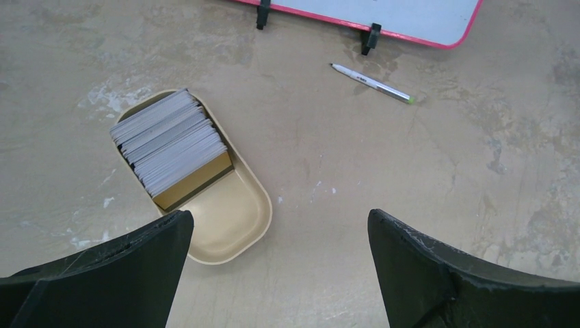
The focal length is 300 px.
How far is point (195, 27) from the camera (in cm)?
37.7
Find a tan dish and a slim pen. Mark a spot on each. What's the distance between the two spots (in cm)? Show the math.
Tan dish: at (230, 206), depth: about 34.5 cm
Slim pen: at (355, 75), depth: about 41.1 cm
Offset in the image plane: about 23.7 cm
Depth offset = 41.1 - 34.5 = 6.6 cm
Distance = sqrt(offset in the image plane^2 + depth offset^2) = sqrt(23.7^2 + 6.6^2) = 24.6 cm
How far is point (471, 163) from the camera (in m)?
0.438
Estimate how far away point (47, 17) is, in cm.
33.8
